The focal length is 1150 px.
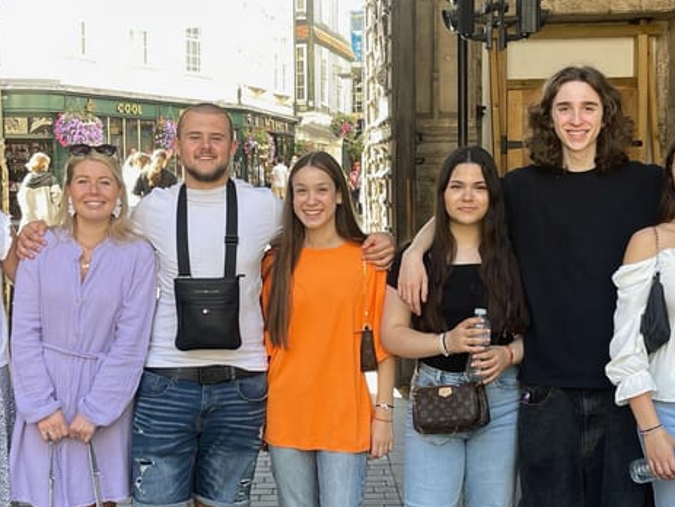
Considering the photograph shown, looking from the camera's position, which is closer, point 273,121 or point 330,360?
point 330,360

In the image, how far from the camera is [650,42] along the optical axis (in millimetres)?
9490

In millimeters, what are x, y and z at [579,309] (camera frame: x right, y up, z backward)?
(761, -177, -3642)

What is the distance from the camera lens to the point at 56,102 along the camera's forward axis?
32.4 m

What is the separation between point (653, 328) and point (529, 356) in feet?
1.40

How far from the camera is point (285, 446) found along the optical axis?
12.5 feet

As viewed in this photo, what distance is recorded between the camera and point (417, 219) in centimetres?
941

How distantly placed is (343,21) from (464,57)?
58.9 meters

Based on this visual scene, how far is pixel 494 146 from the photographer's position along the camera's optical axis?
373 inches

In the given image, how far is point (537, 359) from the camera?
369cm

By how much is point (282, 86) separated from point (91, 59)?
1480 cm

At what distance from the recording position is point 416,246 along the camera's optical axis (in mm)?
3787

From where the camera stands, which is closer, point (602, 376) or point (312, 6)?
point (602, 376)

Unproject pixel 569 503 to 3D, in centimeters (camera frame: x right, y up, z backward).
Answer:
(75, -81, -374)

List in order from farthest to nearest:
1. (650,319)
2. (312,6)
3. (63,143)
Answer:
1. (312,6)
2. (63,143)
3. (650,319)

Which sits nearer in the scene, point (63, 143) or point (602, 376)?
point (602, 376)

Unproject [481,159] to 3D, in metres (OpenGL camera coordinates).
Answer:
(0.47, 0.30, -3.74)

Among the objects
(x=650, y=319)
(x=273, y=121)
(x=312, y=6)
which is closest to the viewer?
(x=650, y=319)

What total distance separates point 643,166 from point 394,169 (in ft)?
18.3

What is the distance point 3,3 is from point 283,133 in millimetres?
17406

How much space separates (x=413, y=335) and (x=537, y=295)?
1.37 ft

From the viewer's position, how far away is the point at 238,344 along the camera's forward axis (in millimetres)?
3803

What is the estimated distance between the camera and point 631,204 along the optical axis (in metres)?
3.67
